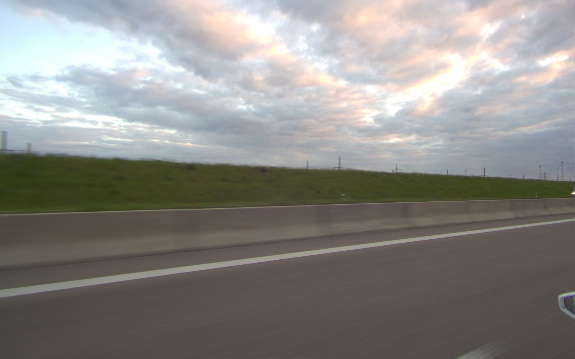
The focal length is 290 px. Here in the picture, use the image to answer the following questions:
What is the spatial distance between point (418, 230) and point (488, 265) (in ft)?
11.3

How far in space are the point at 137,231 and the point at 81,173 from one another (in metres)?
24.3

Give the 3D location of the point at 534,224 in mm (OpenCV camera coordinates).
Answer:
(9143, 1536, 11004)

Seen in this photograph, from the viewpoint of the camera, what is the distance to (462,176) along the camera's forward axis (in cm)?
5753

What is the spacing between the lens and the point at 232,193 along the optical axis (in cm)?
2911

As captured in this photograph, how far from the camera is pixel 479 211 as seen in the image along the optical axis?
1187cm

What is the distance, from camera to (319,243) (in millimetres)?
6829

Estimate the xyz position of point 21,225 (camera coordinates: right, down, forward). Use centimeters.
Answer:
(-434, 68, 478)

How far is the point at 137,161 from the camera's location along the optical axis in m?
28.8

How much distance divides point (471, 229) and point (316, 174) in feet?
96.5

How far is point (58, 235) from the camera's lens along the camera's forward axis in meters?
4.99

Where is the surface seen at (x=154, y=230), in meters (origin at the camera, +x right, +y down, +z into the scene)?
(-2.64, 0.92, 5.74)

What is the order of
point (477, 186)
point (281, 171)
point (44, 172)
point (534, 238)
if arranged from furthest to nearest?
point (477, 186), point (281, 171), point (44, 172), point (534, 238)

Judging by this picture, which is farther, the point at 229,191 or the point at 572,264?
the point at 229,191

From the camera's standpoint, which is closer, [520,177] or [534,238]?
[534,238]

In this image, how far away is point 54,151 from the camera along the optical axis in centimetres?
2633

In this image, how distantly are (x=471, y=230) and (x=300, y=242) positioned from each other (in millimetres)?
5957

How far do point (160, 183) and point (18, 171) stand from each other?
10.1m

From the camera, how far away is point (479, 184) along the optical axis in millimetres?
57162

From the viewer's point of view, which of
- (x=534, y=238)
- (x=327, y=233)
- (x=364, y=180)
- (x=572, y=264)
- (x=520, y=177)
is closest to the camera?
(x=572, y=264)

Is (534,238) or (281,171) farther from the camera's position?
(281,171)

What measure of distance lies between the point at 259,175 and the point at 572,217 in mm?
26486

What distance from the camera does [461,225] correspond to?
10.2m
